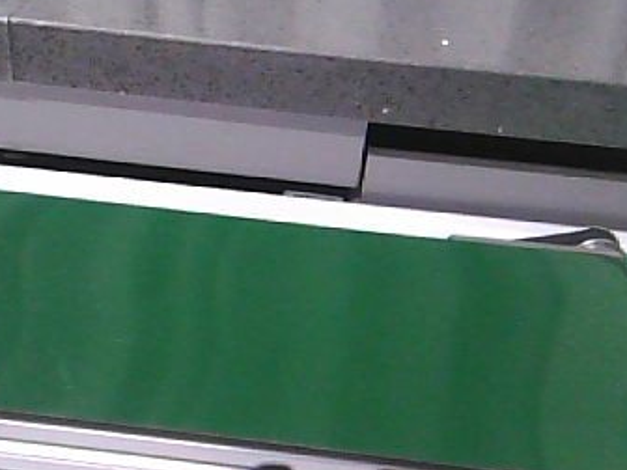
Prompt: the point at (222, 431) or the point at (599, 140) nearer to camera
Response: the point at (222, 431)

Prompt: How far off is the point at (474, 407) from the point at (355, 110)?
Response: 291 millimeters

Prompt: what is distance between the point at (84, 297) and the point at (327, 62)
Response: 263 millimeters

